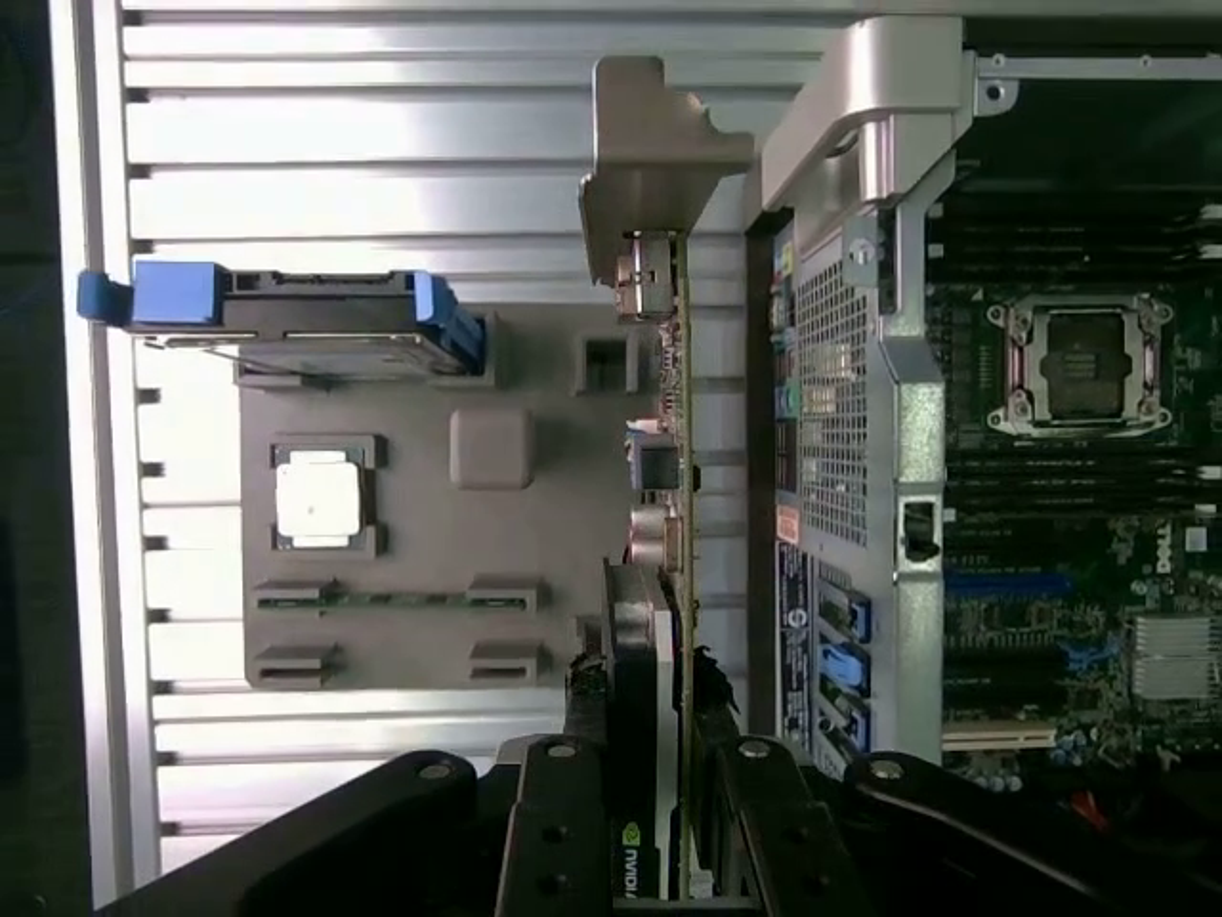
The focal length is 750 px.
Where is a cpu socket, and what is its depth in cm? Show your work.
Position in the image: (1083, 354)
Endpoints: (1080, 295), (1080, 434)
Size in pixels = 434 − 295 = 139 px
True size ≈ 7.4 cm
Depth = focal length × true size ÷ size in pixels = 750 × 7.4 ÷ 139 = 39.9 cm
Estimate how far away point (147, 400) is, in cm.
40.4
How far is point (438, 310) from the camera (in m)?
0.247
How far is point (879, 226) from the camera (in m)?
0.258
